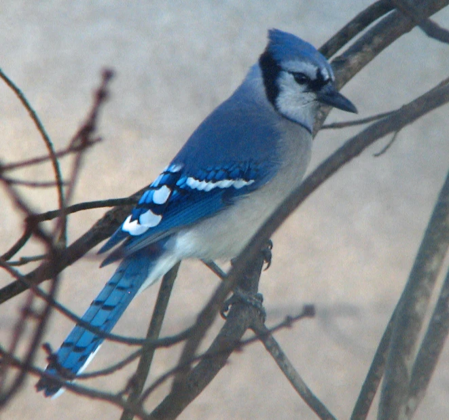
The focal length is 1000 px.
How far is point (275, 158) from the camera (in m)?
0.58
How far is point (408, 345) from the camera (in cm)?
43.6
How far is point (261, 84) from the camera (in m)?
0.62
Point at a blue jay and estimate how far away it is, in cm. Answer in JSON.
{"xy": [212, 186], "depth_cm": 57.2}
